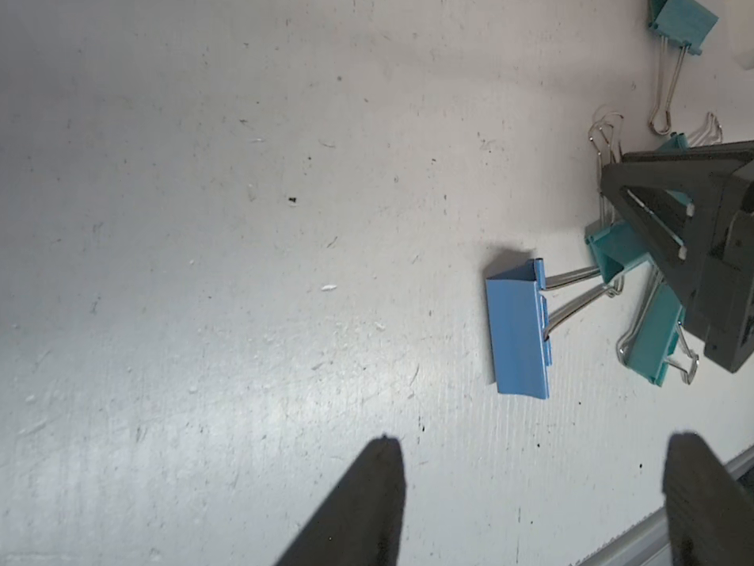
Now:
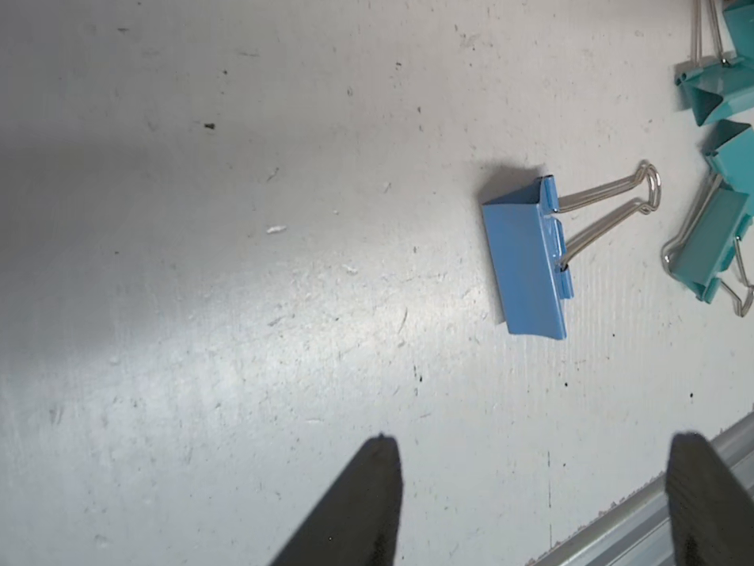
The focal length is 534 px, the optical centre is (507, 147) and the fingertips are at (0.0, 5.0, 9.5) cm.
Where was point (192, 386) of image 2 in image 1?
[247, 418]
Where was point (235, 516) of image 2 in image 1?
[262, 542]
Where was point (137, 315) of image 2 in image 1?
[216, 352]
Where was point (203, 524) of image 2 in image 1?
[236, 547]
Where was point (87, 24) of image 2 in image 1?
[219, 116]
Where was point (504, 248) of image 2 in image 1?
[500, 317]
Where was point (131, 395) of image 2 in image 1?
[199, 422]
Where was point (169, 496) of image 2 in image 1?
[214, 517]
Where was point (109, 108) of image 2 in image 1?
[224, 181]
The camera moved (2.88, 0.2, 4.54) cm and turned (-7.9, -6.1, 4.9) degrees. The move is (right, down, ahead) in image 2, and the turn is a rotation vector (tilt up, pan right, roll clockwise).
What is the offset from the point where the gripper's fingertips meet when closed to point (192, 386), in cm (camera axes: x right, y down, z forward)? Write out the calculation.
In image 1: (247, 418)
Lens distortion: small
Corrected for the turn = (247, 418) rotated by (7.9, 6.1, -4.9) degrees = (345, 339)
Disparity in x = 345 - 192 = 153 px
Pixels from centre = 345 - 507 = -162 px
Depth = (focal length * move right - pixels from centre * move ahead) / disparity = (534 * 2.88 - (-162) * 4.54) / 153 = (1537.92 - (-735.48)) / 153 = 2273.4 / 153 = 14.9 cm
Right of the camera ≈ -8.9 cm
Down from the camera ≈ 6.3 cm
Offset = (right, down, depth) - fingertips = (-8.9, 6.3, 14.9) - (0.0, 5.0, 9.5) = (-8.9, 1.3, 5.4) cm
Between the fingers? no
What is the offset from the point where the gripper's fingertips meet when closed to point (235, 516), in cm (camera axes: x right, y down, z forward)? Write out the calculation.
In image 1: (262, 542)
Lens distortion: small
Corrected for the turn = (262, 542) rotated by (7.9, 6.1, -4.9) degrees = (372, 441)
Disparity in x = 372 - 235 = 137 px
Pixels from centre = 372 - 507 = -135 px
Depth = (focal length * move right - pixels from centre * move ahead) / disparity = (534 * 2.88 - (-135) * 4.54) / 137 = (1537.92 - (-612.9)) / 137 = 2150.82 / 137 = 15.7 cm
Right of the camera ≈ -8.1 cm
Down from the camera ≈ 10.2 cm
Offset = (right, down, depth) - fingertips = (-8.1, 10.2, 15.7) - (0.0, 5.0, 9.5) = (-8.1, 5.2, 6.2) cm
Between the fingers? no
